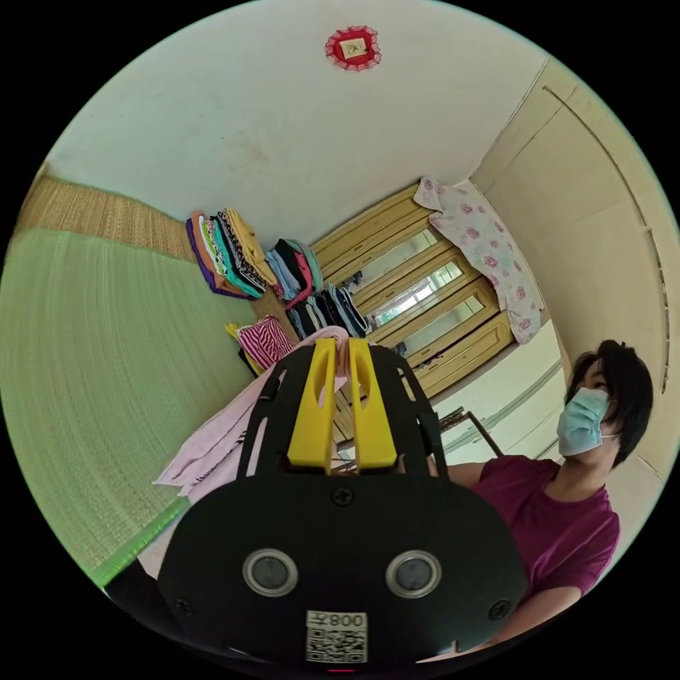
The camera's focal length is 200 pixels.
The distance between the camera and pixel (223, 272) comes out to 0.88 metres.
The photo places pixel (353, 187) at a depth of 1.52 metres.
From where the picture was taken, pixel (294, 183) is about 1.15 metres away.
